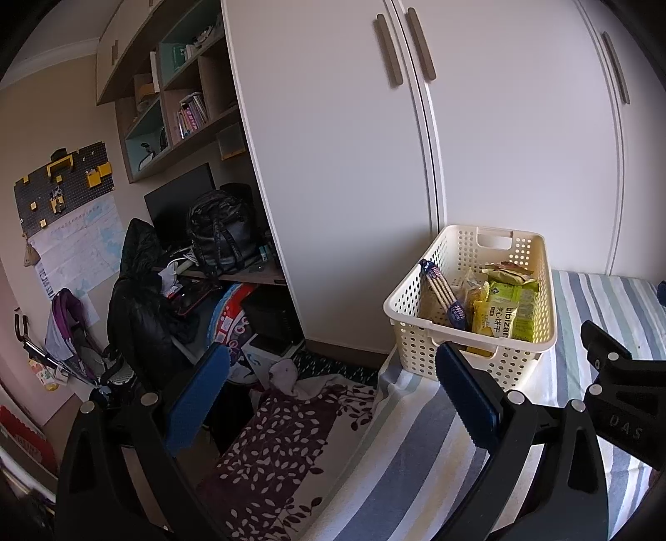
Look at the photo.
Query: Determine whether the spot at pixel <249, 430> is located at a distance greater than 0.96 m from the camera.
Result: No
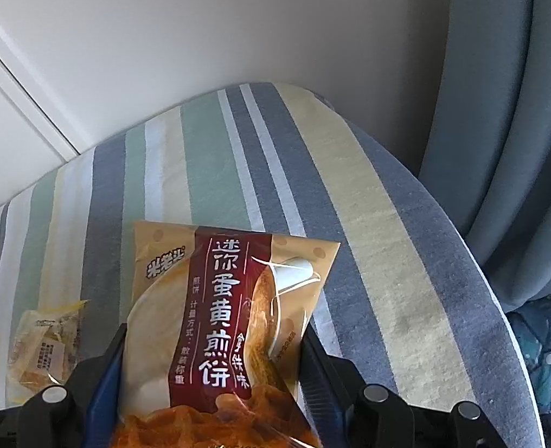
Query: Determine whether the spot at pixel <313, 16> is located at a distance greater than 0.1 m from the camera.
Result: Yes
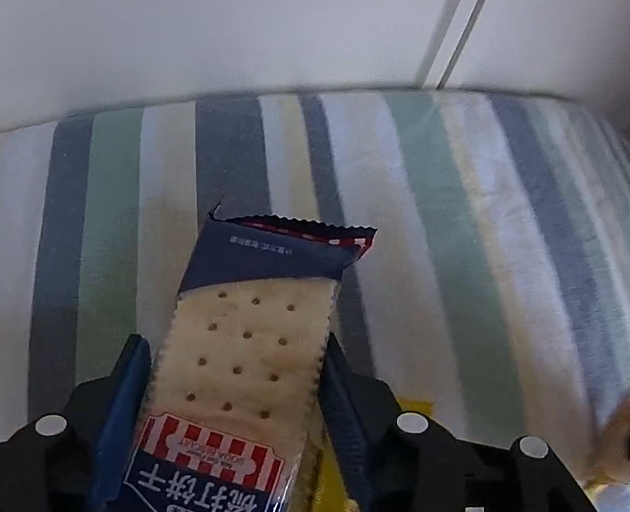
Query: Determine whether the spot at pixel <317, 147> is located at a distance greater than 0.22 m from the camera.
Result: No
